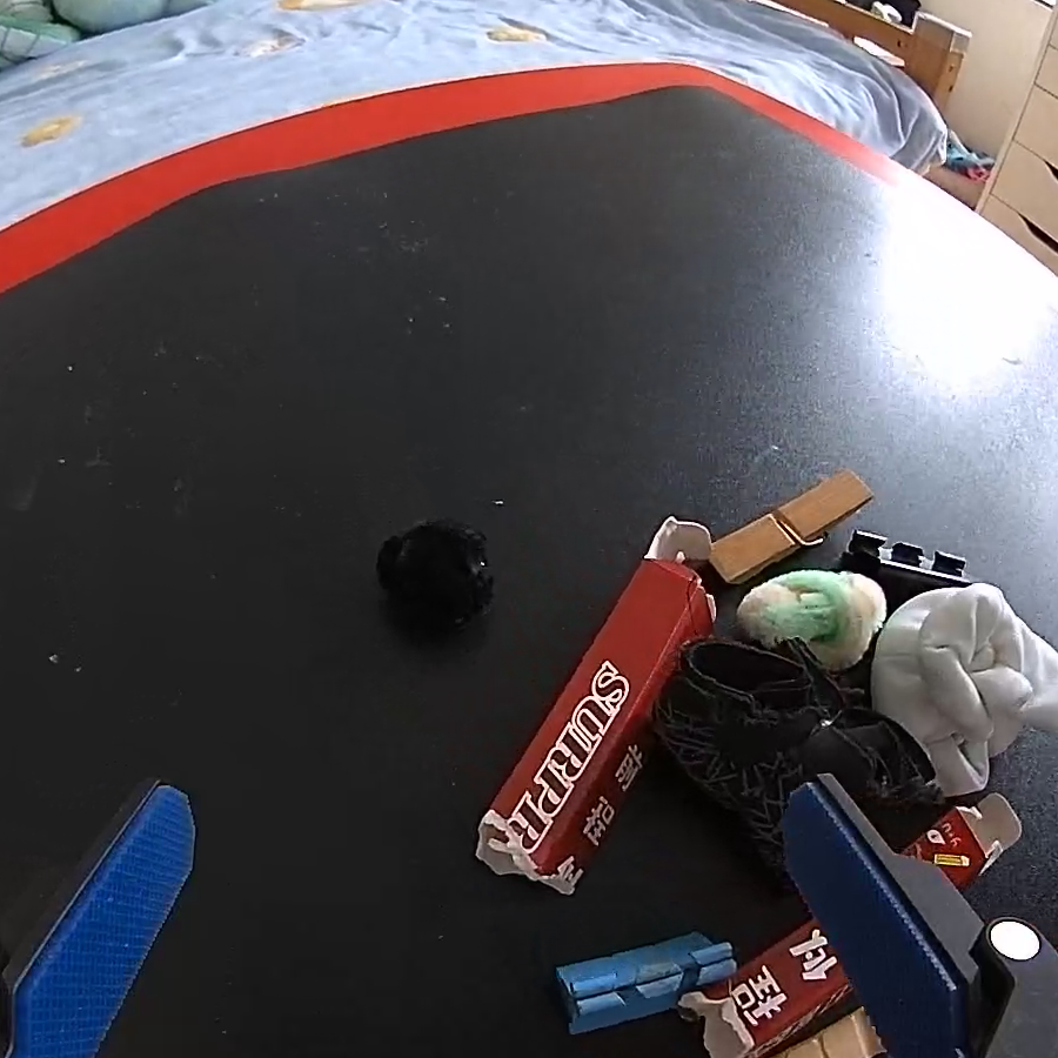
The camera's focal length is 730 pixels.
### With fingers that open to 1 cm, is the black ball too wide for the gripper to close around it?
Yes.

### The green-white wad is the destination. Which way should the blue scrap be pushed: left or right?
Right.

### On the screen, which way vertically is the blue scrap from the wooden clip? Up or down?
Down.

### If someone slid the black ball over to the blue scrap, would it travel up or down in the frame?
Down.

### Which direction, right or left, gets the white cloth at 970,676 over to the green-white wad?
Left.

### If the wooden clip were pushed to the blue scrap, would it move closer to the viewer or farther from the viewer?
Closer.

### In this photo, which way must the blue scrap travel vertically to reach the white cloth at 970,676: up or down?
Up.

